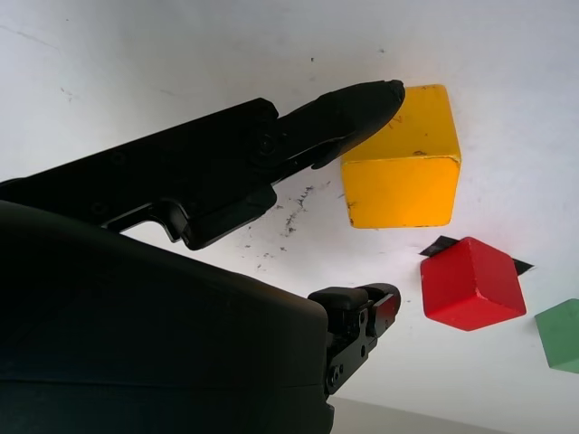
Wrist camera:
Operator: Estimate the distance from the camera to pixel column 428, row 346. Give it in centimetres.
Robot: 45.2
Operator: what is distance of pixel column 57, row 187 to the camera
Give it in centimetres.
Robot: 6.9
Operator: How far off is pixel column 420, row 44 from whoever took this picture in centimetres?
Robot: 15.4
Operator: Report the depth value at pixel column 423, row 218. Give it in centimetres.
Robot: 16.1
Operator: Camera-to-pixel column 110, row 194 range in centimetres?
Robot: 7.3
Operator: Give me the range from the camera to pixel column 49, row 90. Give it in centimetres.
Robot: 20.0
Operator: How far is pixel column 247, row 26 from where the picture was taken in centimetres?
Robot: 15.8
